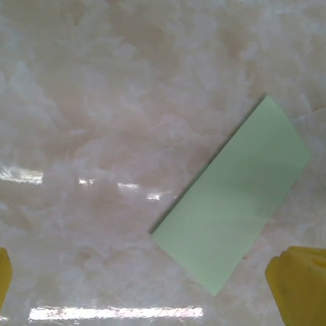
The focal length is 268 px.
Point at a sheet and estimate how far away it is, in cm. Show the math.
Position in the image: (234, 203)
Opposite edges: (180, 265), (294, 129)
Size in the image = √((294 - 180)² + (265 - 129)²) = 177 px
Physical size ≈ 19.5 cm
Depth = focal length × physical size / size in the image = 268 × 19.5 / 177 = 29.5 cm
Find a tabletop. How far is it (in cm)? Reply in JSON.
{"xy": [65, 122], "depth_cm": 22.7}
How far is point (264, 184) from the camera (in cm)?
28.7
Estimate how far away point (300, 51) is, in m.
0.298
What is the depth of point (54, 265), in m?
0.227
